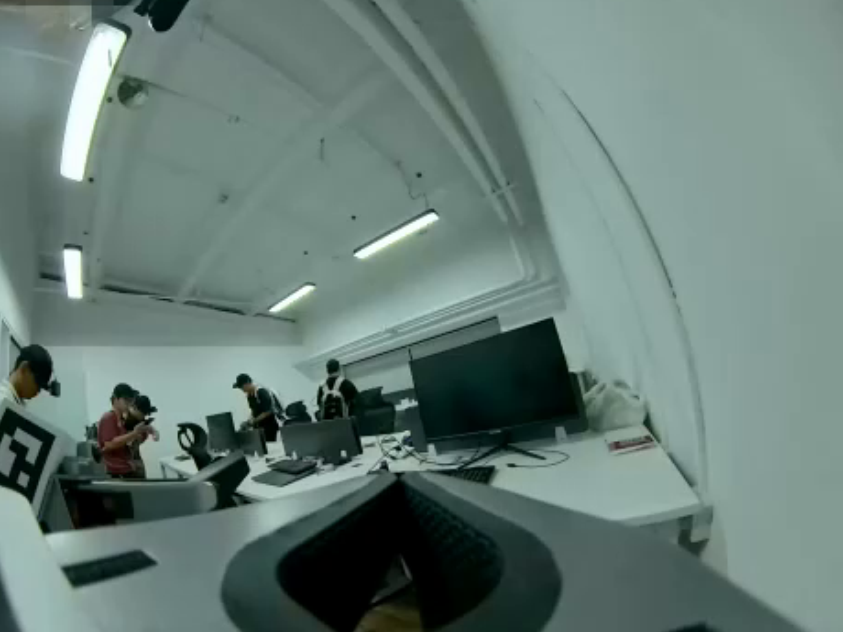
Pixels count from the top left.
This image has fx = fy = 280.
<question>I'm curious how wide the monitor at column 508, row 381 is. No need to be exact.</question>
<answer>Close to 373 mm.</answer>
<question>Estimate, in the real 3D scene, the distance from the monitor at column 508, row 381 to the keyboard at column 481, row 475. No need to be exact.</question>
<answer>Best guess: 337 mm.</answer>
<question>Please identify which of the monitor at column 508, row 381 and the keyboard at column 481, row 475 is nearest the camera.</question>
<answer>I'd say the keyboard.</answer>
